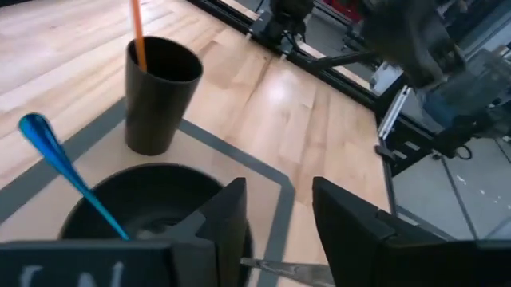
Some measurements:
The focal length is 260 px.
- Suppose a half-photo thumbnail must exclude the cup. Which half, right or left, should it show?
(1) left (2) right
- (2)
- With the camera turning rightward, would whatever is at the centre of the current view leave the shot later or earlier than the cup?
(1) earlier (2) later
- (2)
